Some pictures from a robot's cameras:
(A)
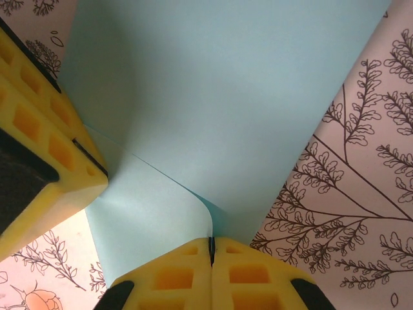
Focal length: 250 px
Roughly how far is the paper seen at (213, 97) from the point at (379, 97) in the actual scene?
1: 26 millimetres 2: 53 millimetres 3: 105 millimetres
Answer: 2
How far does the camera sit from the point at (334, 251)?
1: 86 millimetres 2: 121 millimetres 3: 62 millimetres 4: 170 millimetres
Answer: 1
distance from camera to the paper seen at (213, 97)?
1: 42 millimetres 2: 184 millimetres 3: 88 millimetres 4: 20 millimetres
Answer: 3
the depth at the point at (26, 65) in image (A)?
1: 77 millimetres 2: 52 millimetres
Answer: 1
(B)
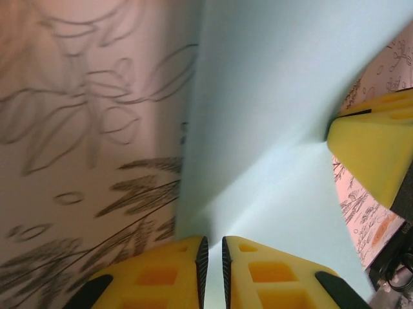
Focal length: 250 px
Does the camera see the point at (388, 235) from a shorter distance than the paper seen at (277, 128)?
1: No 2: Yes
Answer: 1
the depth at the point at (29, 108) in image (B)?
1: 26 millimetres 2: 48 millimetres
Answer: 2
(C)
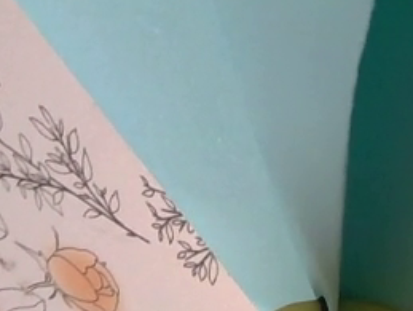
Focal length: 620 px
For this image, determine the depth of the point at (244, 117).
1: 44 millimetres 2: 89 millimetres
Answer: 2
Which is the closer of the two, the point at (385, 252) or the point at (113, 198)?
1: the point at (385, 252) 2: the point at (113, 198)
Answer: 1
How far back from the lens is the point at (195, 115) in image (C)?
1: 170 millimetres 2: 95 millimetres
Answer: 2
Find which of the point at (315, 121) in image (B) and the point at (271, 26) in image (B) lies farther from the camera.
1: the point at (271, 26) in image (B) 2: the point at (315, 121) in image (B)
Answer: 2
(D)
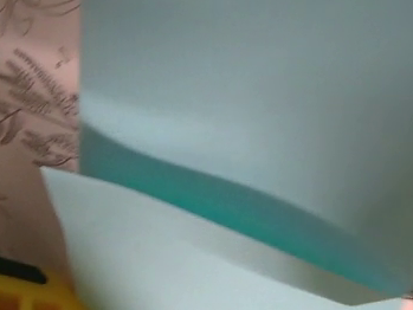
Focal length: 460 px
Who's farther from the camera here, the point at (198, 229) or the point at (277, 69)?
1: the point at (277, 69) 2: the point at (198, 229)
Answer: 2
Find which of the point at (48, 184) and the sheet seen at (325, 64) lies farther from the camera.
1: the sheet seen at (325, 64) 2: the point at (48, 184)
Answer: 2
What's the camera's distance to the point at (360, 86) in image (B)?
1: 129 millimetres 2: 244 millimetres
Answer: 1
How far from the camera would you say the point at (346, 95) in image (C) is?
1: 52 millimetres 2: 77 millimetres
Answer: 2
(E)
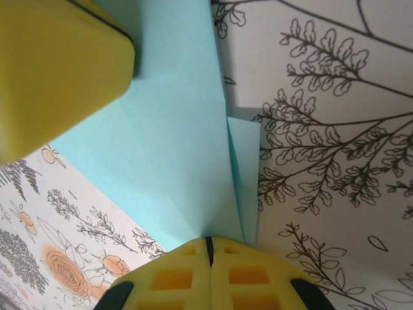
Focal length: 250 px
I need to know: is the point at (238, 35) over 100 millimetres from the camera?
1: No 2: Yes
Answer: 1
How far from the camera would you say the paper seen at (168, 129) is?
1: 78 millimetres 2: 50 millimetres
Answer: 1
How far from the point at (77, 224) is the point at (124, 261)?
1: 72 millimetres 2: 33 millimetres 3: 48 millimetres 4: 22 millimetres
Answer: 2
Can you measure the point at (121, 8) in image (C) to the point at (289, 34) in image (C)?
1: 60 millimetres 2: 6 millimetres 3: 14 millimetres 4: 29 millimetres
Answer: 4
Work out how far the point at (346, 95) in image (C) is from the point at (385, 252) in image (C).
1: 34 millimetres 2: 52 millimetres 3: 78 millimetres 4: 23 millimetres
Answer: 4
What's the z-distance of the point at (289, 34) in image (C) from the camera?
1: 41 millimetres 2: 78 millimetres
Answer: 2
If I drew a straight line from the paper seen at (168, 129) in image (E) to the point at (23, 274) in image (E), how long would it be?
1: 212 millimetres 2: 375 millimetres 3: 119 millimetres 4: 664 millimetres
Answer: 1
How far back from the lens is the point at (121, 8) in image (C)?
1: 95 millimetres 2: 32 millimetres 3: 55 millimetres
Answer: 1
